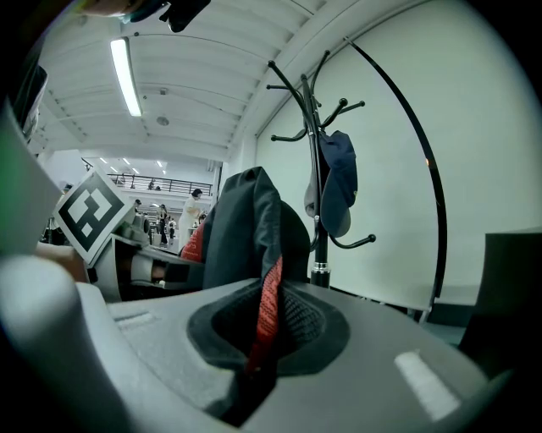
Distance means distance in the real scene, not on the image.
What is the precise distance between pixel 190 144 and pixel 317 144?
313.8cm

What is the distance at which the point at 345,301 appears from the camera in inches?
2.41

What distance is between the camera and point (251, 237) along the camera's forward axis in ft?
0.388

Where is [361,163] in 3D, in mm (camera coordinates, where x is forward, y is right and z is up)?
(553, 458, 266)

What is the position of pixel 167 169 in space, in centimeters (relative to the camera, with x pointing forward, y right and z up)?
(523.0, -532.5, 232.8)

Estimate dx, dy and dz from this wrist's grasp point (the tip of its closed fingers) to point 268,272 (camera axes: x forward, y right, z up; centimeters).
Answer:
(-0.9, 0.4, 0.7)

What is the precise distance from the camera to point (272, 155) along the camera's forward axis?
1426 mm

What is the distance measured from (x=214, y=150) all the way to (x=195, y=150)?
445 millimetres

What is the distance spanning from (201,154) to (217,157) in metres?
0.379

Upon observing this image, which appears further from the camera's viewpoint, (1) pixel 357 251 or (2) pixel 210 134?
(2) pixel 210 134

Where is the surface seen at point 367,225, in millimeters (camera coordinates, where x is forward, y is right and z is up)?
(516, 444, -48)

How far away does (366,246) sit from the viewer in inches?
19.93

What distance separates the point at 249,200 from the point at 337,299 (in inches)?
4.24

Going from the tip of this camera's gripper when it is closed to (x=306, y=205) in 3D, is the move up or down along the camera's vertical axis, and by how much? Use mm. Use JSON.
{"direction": "up", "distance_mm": 83}

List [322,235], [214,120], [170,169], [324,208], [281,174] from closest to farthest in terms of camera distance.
[324,208] < [322,235] < [281,174] < [214,120] < [170,169]

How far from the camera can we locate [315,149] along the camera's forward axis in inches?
12.46

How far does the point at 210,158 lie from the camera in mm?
2653

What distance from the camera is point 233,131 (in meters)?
2.218

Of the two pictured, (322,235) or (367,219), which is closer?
(322,235)

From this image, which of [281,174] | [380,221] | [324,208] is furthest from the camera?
[281,174]

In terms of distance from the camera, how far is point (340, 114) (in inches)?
25.41

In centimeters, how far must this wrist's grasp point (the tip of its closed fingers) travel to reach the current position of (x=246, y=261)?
2.1

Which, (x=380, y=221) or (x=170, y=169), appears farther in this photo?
(x=170, y=169)

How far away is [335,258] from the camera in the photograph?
63.5cm

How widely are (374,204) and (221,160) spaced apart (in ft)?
10.114

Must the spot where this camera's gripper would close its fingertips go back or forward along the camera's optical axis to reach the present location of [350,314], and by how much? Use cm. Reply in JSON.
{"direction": "back", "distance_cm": 5.7}

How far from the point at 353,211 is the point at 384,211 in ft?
0.506
